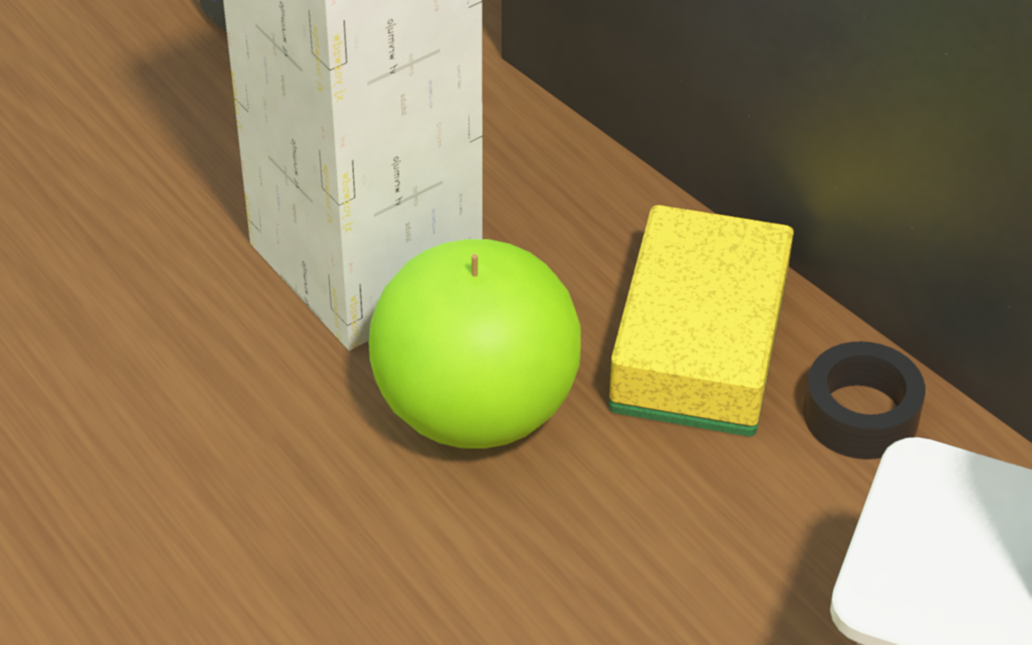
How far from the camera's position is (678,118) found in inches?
38.44

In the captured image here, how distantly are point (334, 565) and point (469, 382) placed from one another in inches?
3.49

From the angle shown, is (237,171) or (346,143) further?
(237,171)

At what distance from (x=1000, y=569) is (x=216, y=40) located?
49.6 centimetres

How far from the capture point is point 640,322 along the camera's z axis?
0.90m

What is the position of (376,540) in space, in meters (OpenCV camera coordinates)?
(-0.054, 0.085, 0.864)

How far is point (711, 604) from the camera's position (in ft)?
2.77

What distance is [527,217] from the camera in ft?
3.24

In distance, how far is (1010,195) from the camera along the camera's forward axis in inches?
32.94

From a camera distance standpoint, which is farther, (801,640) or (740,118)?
(740,118)

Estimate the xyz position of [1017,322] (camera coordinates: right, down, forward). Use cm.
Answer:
(19.6, 0.0, 87.0)

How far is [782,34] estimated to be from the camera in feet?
2.93

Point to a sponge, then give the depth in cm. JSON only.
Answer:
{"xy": [701, 321], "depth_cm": 90.1}

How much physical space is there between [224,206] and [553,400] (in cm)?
20.8

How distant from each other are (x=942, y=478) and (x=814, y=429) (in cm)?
12.9

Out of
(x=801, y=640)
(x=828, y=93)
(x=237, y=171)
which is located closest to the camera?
(x=801, y=640)

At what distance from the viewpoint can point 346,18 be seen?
0.81 meters

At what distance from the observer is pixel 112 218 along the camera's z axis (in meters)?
0.99
